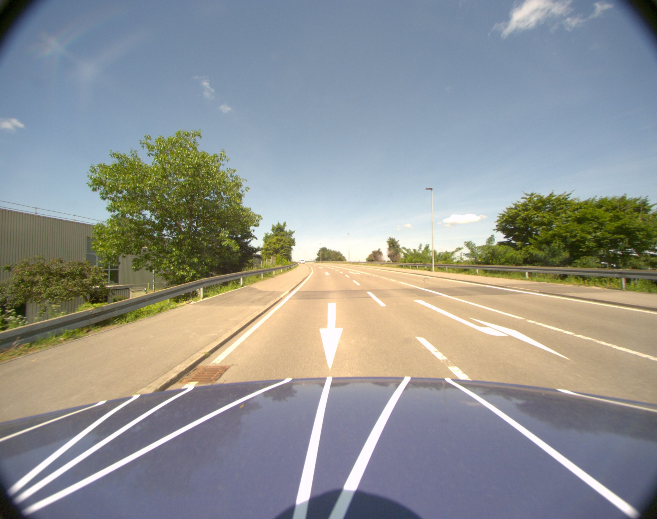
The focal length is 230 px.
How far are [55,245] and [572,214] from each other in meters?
43.7

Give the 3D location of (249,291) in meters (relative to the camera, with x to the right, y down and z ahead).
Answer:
(-3.92, 1.44, 11.31)

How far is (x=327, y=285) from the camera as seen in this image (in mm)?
14230

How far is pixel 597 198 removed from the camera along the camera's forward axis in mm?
13840

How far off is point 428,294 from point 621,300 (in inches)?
226

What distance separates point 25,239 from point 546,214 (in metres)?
40.7

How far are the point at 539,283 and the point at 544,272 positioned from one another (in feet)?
1.92

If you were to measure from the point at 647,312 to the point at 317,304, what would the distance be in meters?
9.13

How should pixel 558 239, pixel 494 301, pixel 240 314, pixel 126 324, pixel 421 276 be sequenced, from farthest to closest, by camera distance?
pixel 421 276 → pixel 558 239 → pixel 494 301 → pixel 240 314 → pixel 126 324

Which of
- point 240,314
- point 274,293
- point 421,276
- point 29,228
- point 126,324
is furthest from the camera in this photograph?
point 29,228

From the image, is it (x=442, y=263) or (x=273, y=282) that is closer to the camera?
(x=273, y=282)

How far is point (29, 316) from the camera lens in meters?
17.4

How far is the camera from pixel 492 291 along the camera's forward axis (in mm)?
10707

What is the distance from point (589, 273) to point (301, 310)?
471 inches

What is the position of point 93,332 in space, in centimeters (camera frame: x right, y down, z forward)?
(-493, 147, 481)

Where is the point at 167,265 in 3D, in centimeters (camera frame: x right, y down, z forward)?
(-931, 19, 1322)

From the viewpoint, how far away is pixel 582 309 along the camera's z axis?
6825 millimetres

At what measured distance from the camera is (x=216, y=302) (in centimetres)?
844

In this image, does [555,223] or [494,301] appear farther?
[555,223]

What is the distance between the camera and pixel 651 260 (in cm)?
1106

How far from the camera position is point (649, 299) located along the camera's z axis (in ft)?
24.6

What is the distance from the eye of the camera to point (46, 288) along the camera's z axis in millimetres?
10734

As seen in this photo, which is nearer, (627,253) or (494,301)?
(494,301)
